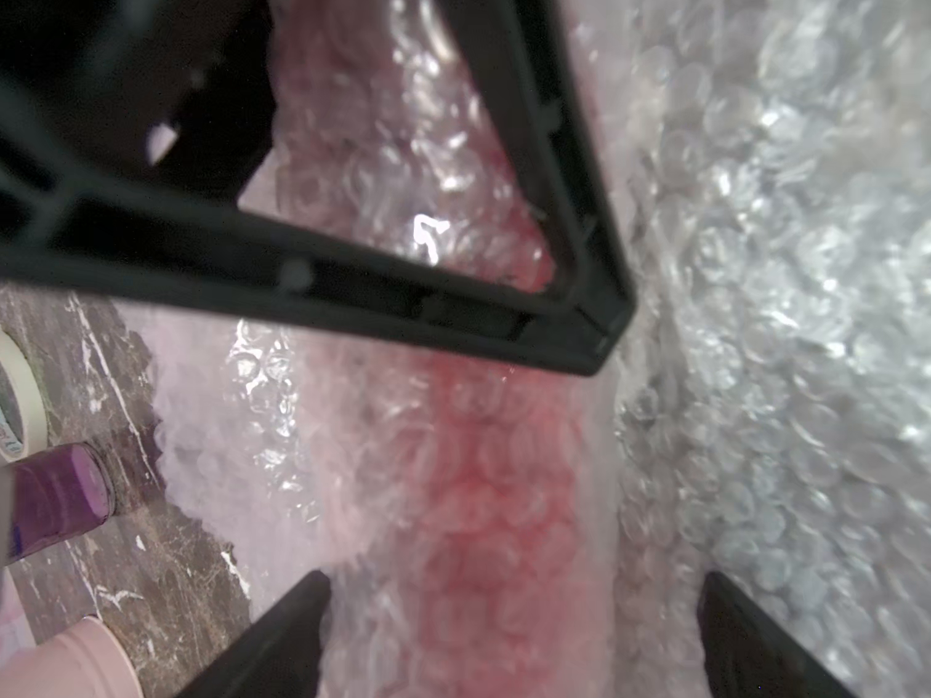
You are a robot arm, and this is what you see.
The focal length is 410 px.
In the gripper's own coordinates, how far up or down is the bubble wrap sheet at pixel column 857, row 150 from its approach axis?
In the gripper's own frame, the vertical correction needed to align with the bubble wrap sheet at pixel column 857, row 150 is 8.6 centimetres up.
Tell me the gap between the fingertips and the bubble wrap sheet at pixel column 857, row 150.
Straight-line range from the fingertips to the bubble wrap sheet at pixel column 857, row 150: 11.4 centimetres.
